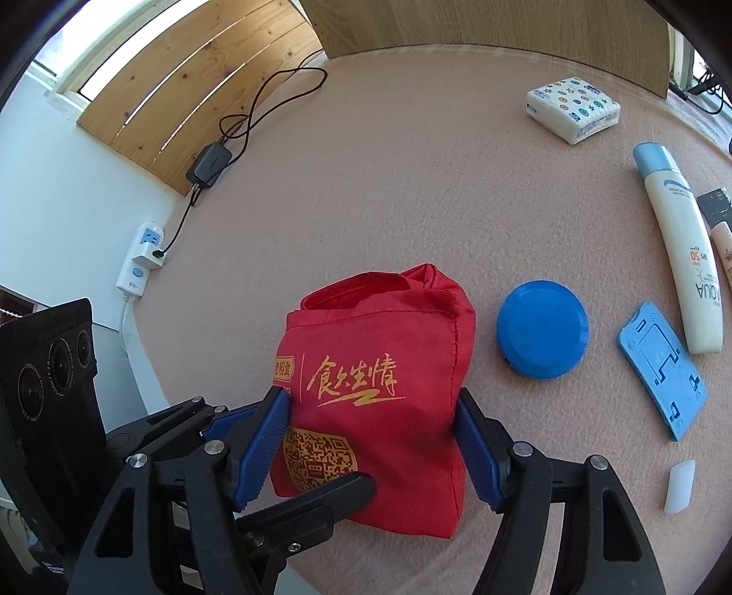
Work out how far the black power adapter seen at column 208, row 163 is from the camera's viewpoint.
~0.317 meters
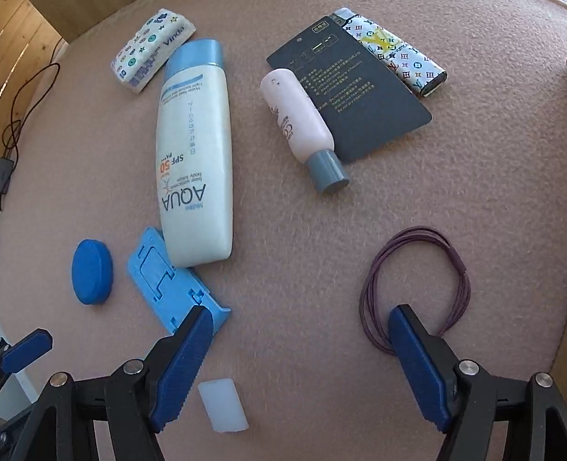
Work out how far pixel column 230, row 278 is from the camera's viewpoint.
~0.144 meters
